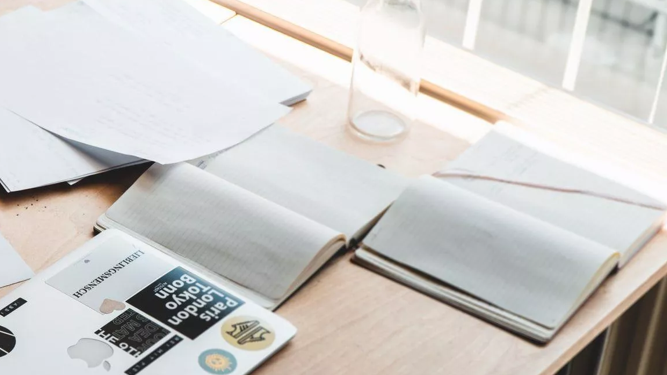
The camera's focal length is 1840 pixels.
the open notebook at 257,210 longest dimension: 1 ft.
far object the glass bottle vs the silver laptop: The glass bottle.
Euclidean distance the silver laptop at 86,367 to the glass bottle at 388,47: 2 ft.
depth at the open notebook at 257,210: 6 ft.
